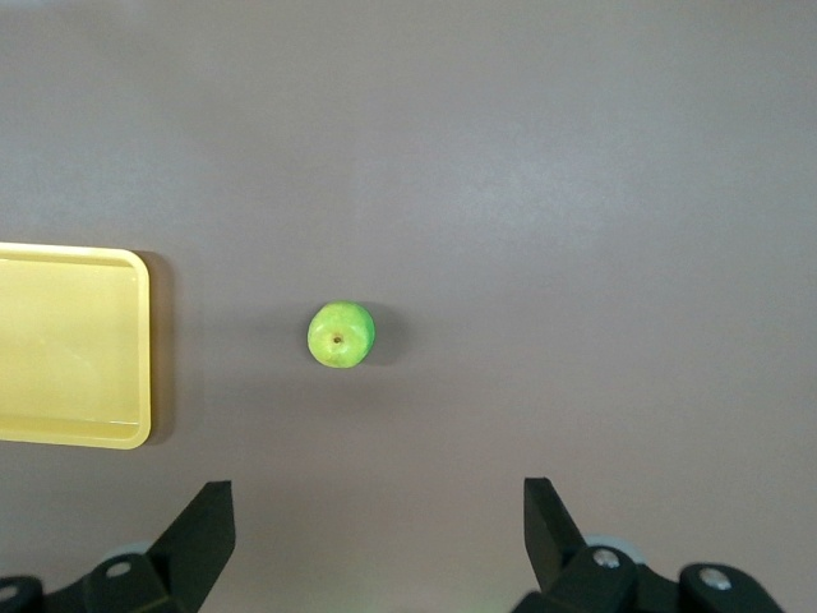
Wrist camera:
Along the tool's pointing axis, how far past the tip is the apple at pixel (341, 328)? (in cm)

About 40.8cm.

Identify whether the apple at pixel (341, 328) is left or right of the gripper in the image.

Should be left.

